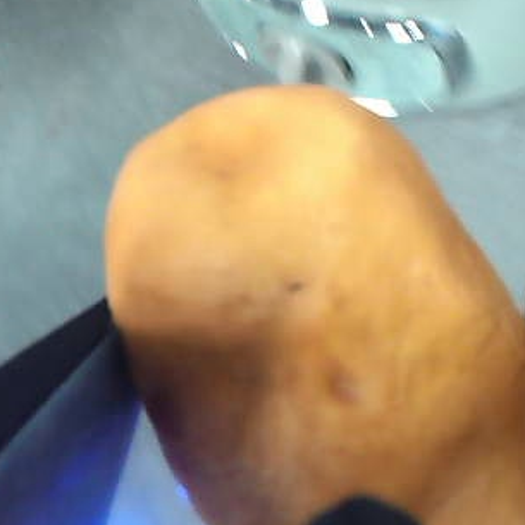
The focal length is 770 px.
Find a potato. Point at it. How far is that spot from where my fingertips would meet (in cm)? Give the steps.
Where the fingertips would meet: at (352, 300), depth ≈ 13.4 cm
Potato: at (331, 350), depth ≈ 9.3 cm
Forward = object depth − fingertip depth = 9.3 − 13.4 = -4.1 cm
Right of the fingertips ≈ -0.2 cm
Down from the fingertips ≈ -0.2 cm
Total distance = √(forward² + right² + down²) = √((-4.1)² + (-0.2)² + (-0.2)²) = 4.1 cm
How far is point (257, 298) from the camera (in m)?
0.094
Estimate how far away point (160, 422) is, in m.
0.104
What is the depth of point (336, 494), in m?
0.089
